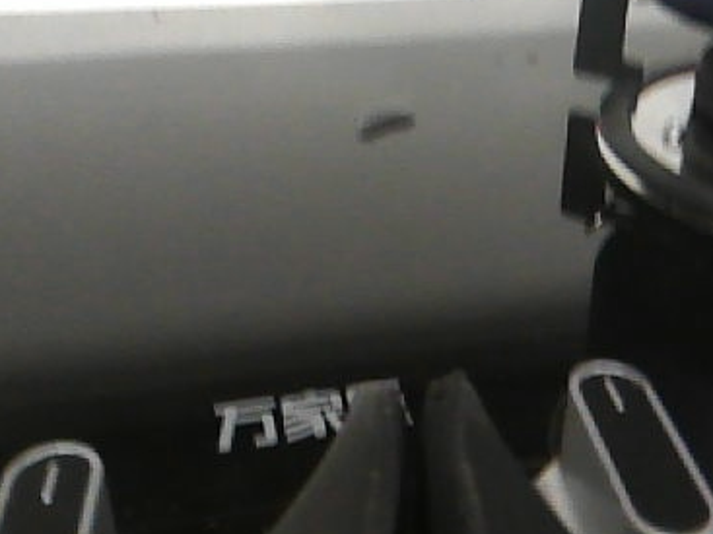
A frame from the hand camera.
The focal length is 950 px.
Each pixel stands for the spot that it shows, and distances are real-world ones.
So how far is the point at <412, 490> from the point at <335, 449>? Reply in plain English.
Taking depth into account, the point at <412, 490> and the point at <335, 449> are 13 mm apart.

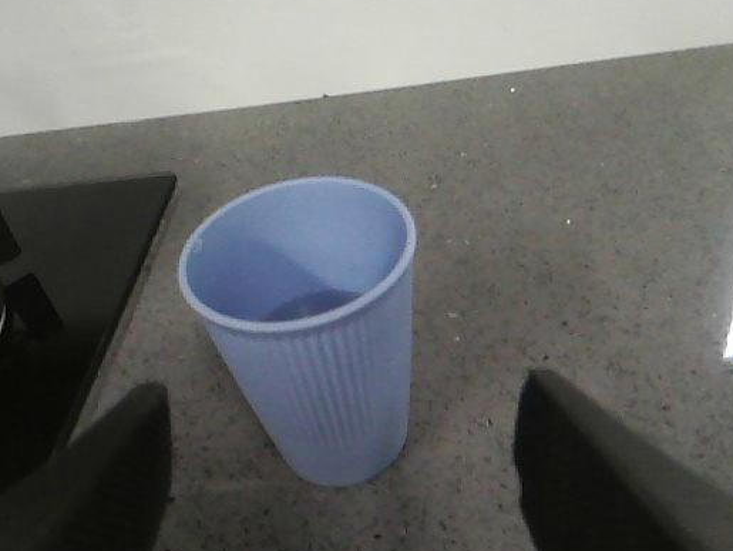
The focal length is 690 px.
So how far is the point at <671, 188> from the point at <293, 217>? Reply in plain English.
Taking depth into account, the point at <671, 188> and the point at <293, 217> are 244 mm apart.

